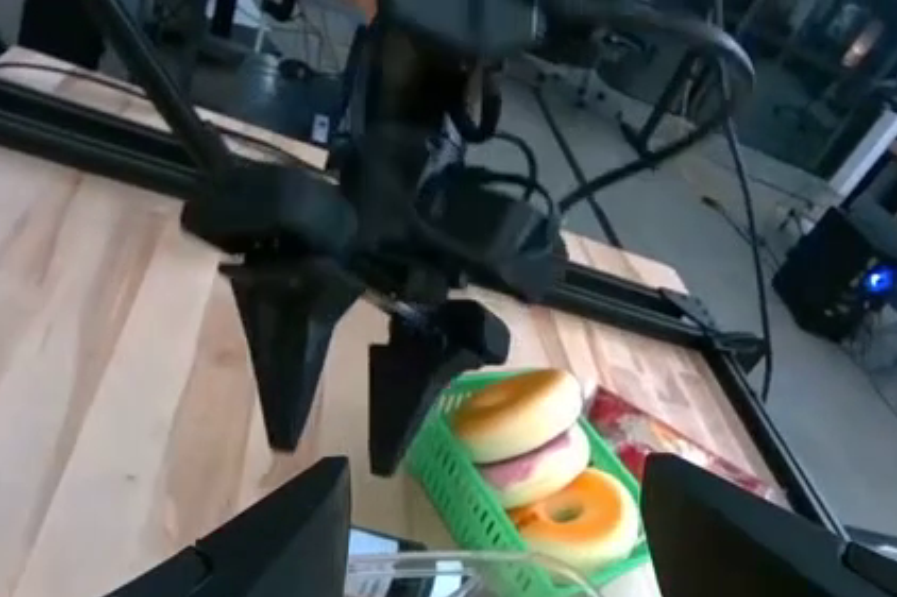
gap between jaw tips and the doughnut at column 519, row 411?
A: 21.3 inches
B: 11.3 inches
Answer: B: 11.3 inches
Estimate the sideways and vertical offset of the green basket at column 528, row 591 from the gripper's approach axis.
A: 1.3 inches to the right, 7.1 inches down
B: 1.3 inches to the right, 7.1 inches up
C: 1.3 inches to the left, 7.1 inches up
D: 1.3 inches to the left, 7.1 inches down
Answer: A: 1.3 inches to the right, 7.1 inches down
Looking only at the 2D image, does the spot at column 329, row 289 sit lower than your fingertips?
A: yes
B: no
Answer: B: no
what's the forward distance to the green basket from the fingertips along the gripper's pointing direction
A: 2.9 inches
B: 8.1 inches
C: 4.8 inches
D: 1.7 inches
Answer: B: 8.1 inches
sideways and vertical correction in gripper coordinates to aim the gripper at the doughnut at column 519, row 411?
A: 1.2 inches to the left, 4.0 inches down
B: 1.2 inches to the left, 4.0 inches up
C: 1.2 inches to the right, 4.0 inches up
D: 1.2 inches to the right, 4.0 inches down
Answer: D: 1.2 inches to the right, 4.0 inches down
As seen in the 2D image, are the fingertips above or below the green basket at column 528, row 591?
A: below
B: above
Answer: B: above
